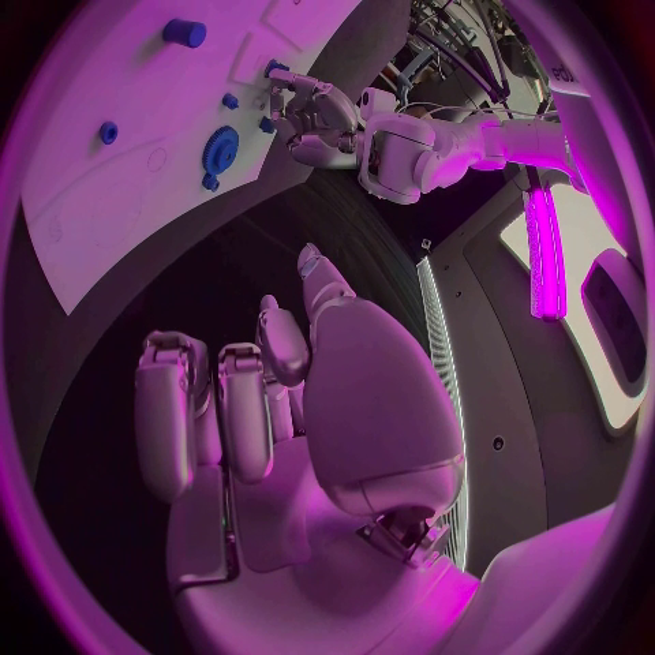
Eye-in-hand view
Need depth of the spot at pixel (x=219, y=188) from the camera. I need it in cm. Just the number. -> 25.4
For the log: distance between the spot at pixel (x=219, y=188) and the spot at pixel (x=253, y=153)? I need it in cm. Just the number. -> 8.4
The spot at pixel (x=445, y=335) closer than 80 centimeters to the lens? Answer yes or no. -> no
